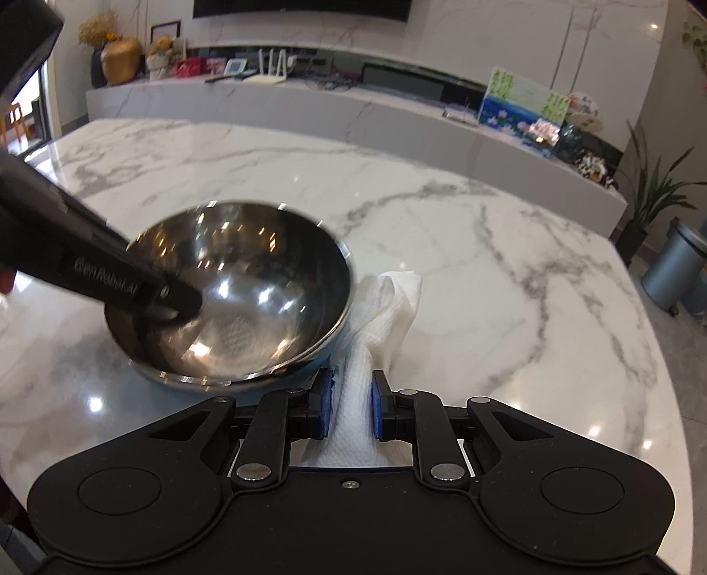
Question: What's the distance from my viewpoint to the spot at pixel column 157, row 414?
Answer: 16.0 cm

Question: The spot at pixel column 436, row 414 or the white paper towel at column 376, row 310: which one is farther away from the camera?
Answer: the white paper towel at column 376, row 310

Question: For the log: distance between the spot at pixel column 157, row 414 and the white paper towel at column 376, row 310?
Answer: 13.9 cm

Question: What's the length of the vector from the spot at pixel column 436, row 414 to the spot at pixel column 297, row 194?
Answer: 31.4 cm

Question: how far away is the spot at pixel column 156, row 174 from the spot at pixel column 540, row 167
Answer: 134.0 cm

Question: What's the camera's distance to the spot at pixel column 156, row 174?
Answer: 35.3 cm

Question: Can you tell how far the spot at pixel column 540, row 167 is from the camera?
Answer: 112.5 cm

